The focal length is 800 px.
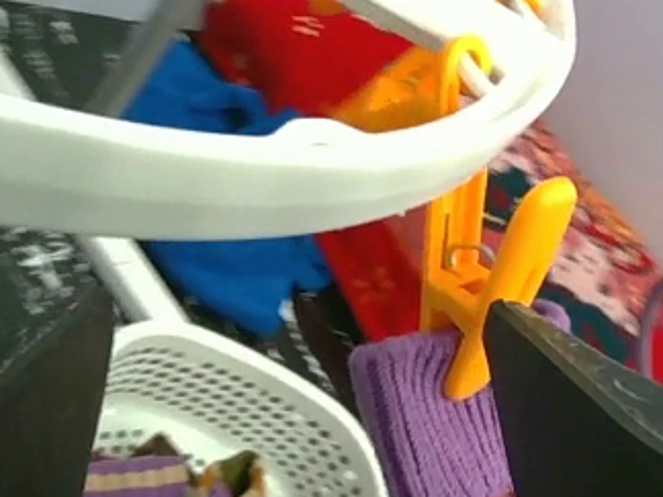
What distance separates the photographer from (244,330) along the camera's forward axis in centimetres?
69.4

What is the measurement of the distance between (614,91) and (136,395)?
2.298 feet

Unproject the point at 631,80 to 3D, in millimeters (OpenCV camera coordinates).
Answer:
(363, -204, 964)

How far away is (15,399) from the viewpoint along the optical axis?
0.320 feet

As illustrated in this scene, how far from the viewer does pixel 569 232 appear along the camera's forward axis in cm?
79.9

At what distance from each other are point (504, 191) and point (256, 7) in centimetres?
31.3

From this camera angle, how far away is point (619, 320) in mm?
791

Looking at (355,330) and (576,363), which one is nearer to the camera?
(576,363)

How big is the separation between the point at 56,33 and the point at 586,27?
0.641 metres

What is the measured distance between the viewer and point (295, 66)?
790 millimetres

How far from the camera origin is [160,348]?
0.543m

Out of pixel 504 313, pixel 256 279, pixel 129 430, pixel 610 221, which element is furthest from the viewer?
pixel 610 221

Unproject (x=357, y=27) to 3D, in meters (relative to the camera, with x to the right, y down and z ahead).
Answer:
(0.027, -0.232, 0.826)

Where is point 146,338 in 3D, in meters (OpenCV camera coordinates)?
(-0.122, 0.059, 0.526)

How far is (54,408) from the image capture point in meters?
0.114

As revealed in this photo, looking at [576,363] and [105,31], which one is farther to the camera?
[105,31]

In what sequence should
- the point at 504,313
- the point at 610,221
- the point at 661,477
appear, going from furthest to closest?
the point at 610,221 > the point at 504,313 > the point at 661,477

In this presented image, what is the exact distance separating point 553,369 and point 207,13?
0.803 m

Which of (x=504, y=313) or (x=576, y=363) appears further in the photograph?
(x=504, y=313)

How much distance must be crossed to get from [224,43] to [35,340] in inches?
30.80

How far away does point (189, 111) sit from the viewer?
30.63 inches

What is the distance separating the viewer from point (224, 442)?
61.1 cm
